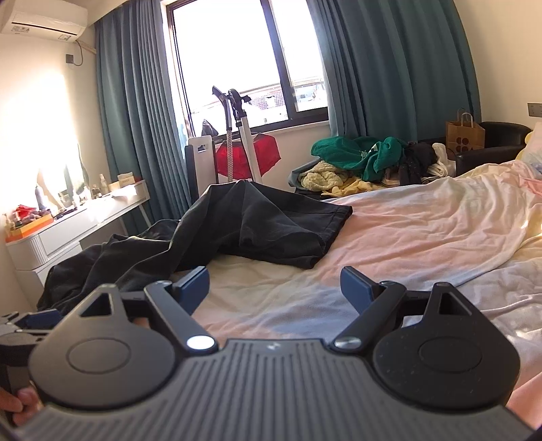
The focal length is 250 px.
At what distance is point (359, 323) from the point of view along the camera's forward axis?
0.066 metres

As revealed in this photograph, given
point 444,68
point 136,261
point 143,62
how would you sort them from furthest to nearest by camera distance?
1. point 143,62
2. point 444,68
3. point 136,261

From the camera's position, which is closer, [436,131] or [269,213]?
[269,213]

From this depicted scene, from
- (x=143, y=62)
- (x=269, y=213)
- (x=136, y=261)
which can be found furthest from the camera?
(x=143, y=62)

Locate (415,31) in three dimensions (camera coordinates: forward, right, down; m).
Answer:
(1.295, 1.024, -1.325)

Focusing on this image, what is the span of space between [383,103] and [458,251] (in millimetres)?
1476

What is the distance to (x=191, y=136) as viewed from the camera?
77.20 inches

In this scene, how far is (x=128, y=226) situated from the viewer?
1.981 metres

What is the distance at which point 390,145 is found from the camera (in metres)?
1.256

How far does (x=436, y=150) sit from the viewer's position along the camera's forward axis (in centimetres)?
122.9

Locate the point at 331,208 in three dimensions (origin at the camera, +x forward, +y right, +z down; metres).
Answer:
(0.618, 0.135, -0.008)

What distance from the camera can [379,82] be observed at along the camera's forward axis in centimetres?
148.8

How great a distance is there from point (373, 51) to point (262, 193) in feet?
4.862

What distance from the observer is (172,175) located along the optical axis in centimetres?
186.4

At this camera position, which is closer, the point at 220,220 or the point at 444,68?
the point at 220,220

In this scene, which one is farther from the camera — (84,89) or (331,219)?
(84,89)

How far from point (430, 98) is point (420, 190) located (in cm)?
135.0

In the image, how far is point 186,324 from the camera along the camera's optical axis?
6.5 cm

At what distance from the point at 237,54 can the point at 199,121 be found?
0.663m

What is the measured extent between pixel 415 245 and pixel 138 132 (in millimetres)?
2090

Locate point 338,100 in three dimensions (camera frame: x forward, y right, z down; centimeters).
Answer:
(154.8, 41.2, -74.0)

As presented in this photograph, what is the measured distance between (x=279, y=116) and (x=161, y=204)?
46.55 inches

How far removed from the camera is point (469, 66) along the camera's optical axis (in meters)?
1.281
